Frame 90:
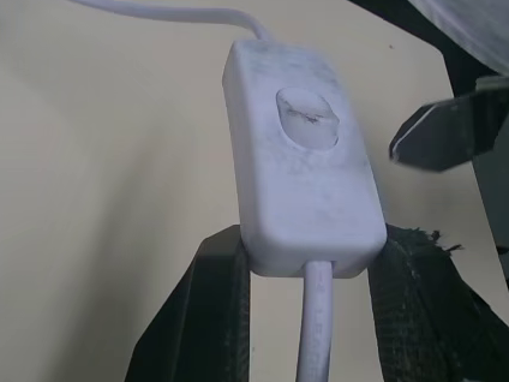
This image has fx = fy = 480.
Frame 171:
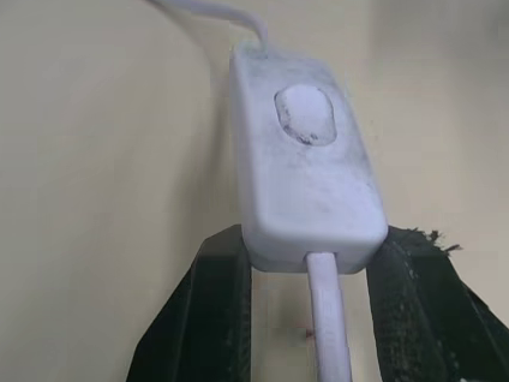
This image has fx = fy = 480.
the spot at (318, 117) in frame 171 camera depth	10 cm
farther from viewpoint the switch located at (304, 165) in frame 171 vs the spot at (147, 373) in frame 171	the switch located at (304, 165) in frame 171
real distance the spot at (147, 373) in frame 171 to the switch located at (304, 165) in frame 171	5 cm
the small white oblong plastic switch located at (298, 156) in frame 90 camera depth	9 cm
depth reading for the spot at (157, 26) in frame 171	19 cm
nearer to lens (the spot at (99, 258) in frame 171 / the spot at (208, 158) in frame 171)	the spot at (99, 258) in frame 171
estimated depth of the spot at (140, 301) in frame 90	18 cm
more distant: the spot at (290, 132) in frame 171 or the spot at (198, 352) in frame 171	the spot at (290, 132) in frame 171
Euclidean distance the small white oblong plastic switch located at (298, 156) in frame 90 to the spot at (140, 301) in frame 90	12 cm
